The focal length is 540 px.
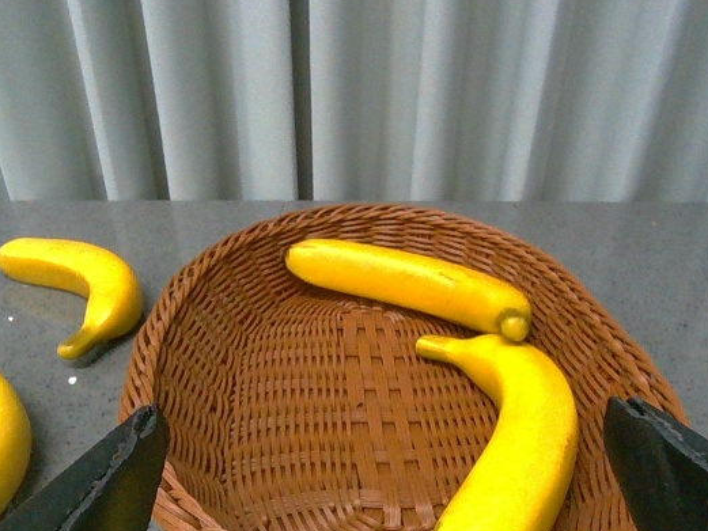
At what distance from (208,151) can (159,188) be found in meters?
0.091

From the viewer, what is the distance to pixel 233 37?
1.935 ft

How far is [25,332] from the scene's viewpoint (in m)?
0.391

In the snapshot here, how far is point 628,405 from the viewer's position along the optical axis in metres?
0.098

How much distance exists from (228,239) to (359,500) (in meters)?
0.209

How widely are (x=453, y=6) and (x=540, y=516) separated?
0.509 m

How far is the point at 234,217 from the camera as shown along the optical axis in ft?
1.965

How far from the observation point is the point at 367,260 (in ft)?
1.293

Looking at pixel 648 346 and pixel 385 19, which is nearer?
pixel 648 346

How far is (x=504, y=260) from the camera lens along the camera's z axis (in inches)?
15.41

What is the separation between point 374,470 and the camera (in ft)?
0.906

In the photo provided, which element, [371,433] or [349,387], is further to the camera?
[349,387]

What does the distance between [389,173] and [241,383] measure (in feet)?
1.348

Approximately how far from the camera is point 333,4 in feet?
1.846

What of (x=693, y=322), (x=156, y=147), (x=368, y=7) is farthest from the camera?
(x=156, y=147)

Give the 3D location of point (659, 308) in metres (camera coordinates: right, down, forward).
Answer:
(0.246, 0.035, 0.446)

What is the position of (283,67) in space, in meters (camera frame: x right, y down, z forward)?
(-0.077, -0.213, 0.589)

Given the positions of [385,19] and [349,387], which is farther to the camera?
[385,19]

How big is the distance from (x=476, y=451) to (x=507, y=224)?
0.356 m

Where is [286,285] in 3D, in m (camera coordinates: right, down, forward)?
(-0.053, 0.016, 0.417)

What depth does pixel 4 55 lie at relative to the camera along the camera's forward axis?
56.6 cm

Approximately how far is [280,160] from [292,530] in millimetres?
469

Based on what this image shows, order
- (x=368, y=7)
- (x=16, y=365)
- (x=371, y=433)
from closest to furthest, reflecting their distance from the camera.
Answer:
(x=371, y=433) → (x=16, y=365) → (x=368, y=7)
